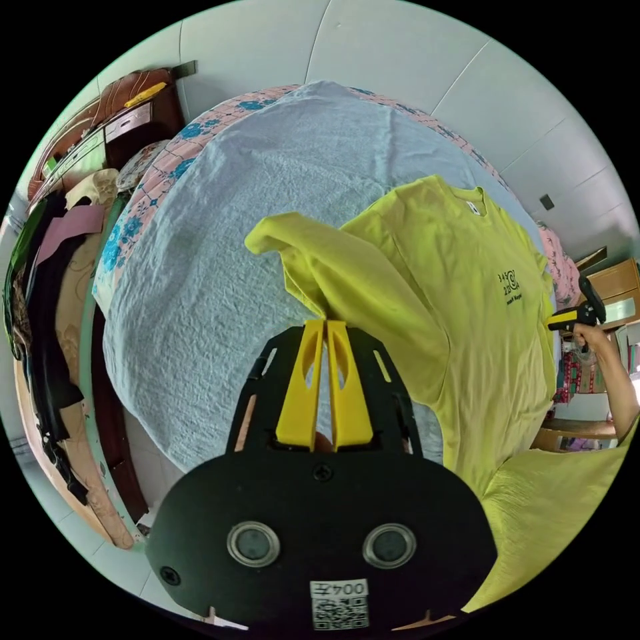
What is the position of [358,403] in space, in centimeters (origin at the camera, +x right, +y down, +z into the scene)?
(1.4, 3.2, 7.2)

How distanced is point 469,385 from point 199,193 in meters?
0.452

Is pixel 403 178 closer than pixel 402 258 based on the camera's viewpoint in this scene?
No

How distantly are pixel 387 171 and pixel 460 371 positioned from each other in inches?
13.49

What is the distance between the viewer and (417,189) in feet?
0.781

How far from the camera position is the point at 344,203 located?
0.220 meters

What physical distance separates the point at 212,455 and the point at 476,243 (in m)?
0.520

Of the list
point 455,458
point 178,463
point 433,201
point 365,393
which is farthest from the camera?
point 433,201

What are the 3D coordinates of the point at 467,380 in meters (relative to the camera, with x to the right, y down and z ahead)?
(0.210, 0.080, 0.218)

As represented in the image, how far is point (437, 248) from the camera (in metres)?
0.235

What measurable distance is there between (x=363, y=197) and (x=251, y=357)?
25.1 centimetres

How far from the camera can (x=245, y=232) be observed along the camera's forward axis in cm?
18.8

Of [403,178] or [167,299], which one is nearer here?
[167,299]

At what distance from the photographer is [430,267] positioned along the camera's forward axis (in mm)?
226

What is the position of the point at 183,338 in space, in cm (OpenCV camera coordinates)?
(-14.2, 1.3, 16.0)

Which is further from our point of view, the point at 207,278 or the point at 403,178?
the point at 403,178

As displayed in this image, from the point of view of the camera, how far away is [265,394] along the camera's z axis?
0.073 m

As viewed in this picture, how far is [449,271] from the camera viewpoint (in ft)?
0.772

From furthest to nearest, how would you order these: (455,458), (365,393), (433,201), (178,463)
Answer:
(433,201), (455,458), (178,463), (365,393)

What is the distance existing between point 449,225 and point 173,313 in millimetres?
414

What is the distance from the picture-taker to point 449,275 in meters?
0.234

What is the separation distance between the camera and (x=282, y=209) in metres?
0.200

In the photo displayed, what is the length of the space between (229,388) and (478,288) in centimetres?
38.2
